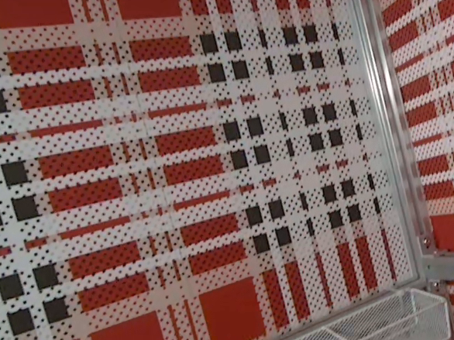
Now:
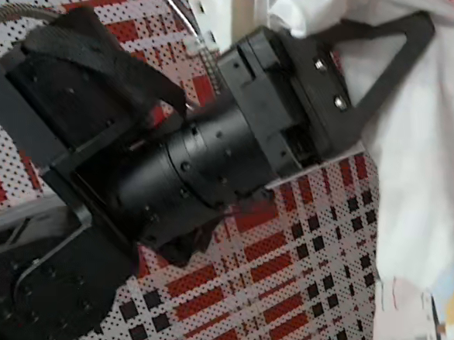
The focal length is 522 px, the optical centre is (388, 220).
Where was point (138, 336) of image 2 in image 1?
out of view
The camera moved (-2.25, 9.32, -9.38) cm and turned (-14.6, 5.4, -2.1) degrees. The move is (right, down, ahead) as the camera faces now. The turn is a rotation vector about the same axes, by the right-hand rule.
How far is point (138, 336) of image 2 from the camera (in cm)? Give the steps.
Same point in image 1: out of view, so can't triangulate
Estimated depth ≈ 69.4 cm
